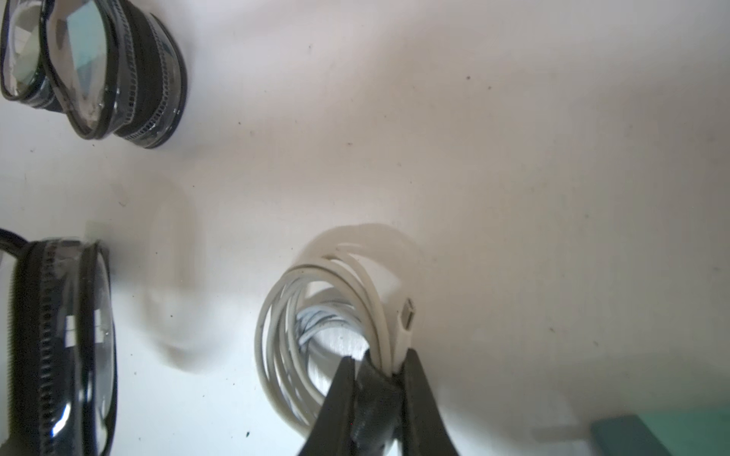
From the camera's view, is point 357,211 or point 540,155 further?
point 357,211

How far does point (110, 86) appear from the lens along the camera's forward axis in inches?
5.52

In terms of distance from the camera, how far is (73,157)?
22.9 cm

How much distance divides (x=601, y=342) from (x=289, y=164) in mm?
145

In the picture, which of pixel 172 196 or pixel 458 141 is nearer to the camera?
pixel 458 141

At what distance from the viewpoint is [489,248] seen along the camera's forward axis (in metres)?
0.098

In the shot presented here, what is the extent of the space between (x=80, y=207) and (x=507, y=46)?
1.093 ft

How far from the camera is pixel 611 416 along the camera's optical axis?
0.085 meters

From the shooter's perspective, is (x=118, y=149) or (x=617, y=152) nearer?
(x=617, y=152)

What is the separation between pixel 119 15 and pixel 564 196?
0.784 feet

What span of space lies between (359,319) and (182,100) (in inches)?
6.86

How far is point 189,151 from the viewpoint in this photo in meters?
0.166

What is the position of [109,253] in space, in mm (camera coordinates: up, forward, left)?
(-22, 201, 206)

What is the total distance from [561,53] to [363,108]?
0.076 meters

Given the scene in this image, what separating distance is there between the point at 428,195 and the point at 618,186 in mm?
62

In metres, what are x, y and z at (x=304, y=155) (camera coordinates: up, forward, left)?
(0.032, 0.129, 0.033)

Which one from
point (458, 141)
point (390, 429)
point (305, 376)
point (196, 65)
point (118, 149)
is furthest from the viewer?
point (118, 149)

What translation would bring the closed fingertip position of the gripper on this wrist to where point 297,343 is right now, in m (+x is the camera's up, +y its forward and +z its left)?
(-0.005, 0.031, 0.037)

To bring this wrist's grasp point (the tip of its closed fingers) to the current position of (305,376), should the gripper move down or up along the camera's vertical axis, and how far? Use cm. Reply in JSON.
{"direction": "down", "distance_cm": 1.8}

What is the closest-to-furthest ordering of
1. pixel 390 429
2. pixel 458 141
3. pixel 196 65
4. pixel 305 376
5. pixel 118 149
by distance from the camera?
1. pixel 390 429
2. pixel 458 141
3. pixel 305 376
4. pixel 196 65
5. pixel 118 149

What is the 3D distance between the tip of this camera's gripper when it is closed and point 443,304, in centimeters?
3.7

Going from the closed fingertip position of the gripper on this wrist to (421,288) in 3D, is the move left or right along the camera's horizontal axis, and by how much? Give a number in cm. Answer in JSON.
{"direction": "right", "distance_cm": 2.1}

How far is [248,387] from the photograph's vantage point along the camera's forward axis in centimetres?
14.2

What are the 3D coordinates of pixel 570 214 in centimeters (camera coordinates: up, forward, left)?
(0.3, 8.9, -6.9)

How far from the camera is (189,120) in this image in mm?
168

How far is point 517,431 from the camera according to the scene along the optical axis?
0.096 metres

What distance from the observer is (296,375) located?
0.125 m
